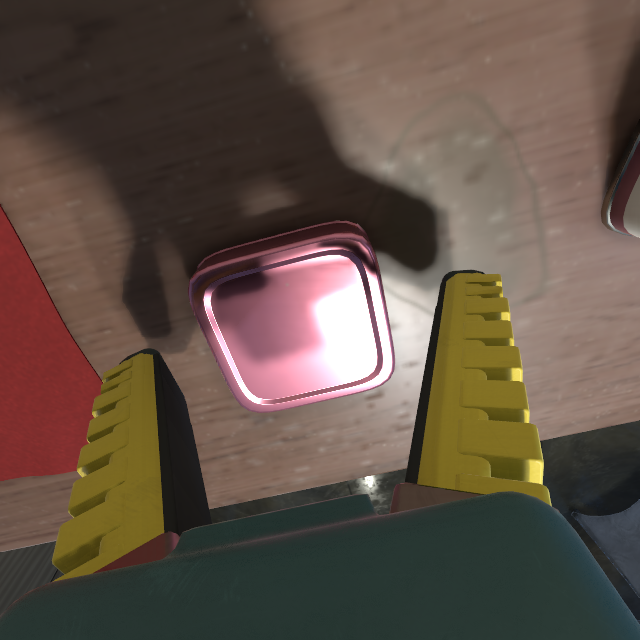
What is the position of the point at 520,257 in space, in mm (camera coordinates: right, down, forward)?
(88, -27, 156)

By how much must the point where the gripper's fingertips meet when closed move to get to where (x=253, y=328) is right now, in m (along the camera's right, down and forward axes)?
(-0.021, -0.005, 0.008)

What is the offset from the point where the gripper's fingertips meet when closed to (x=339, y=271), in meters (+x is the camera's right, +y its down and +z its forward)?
(0.014, -0.027, -0.002)

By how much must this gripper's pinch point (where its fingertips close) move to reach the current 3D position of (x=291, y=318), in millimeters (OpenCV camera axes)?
(-5, -9, 6)

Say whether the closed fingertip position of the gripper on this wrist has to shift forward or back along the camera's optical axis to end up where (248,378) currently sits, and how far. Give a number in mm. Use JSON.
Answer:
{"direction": "forward", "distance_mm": 20}

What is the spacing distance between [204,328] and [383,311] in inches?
2.89

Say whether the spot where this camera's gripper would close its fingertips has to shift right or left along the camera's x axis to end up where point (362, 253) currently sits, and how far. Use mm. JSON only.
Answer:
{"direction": "right", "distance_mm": 22}

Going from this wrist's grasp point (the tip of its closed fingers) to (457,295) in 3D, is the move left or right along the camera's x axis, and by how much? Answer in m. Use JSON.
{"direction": "right", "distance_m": 0.049}

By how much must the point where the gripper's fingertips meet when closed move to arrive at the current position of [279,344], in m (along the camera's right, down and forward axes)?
(-0.011, 0.002, 0.012)

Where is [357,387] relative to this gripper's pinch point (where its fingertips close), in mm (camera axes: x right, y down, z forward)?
(23, 22, 24)

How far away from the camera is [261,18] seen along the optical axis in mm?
115

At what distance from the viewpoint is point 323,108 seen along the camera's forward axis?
127 mm

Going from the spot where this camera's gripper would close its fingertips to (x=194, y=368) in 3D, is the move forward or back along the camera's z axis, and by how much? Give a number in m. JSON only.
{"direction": "forward", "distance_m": 0.037}

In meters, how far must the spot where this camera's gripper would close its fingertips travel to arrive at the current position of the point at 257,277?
0.03

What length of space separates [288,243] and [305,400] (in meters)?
0.07

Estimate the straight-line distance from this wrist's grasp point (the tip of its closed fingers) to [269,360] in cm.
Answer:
2.4

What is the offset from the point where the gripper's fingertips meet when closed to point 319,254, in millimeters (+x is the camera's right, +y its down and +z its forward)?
(6, -33, -6)

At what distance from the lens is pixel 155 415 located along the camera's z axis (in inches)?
3.95

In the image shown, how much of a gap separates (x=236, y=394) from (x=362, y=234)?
9.0cm

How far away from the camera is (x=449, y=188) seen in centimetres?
14.2
